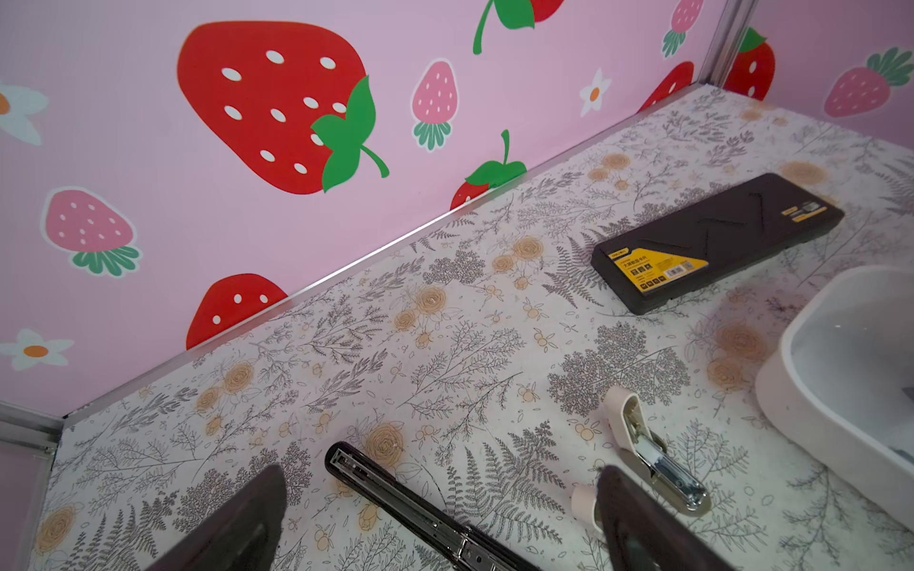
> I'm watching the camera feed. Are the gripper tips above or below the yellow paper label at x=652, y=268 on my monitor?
Below
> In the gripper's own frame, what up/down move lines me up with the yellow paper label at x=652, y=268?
Down 4.0 centimetres
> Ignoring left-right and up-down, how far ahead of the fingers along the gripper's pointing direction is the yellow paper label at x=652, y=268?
26.2 centimetres
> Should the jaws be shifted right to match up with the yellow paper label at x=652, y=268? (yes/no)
Yes
